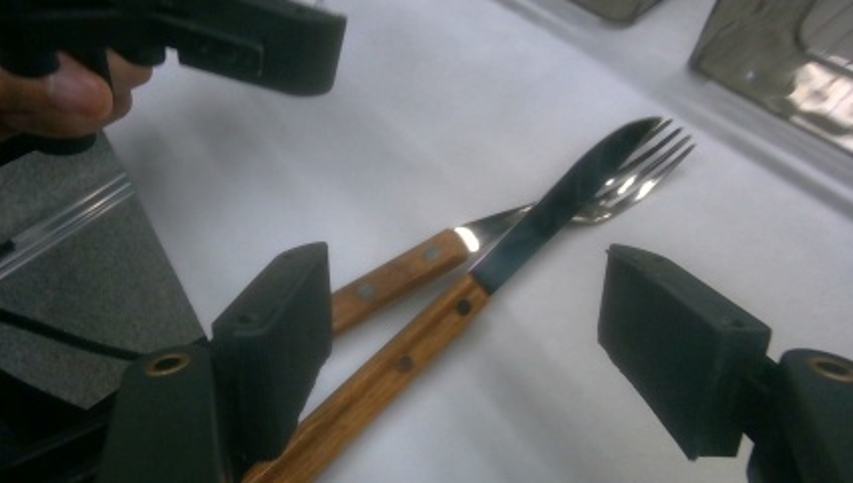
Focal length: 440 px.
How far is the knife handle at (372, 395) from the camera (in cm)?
13.7
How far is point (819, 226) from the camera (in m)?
0.163
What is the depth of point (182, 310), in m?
0.930
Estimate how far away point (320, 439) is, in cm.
13.7
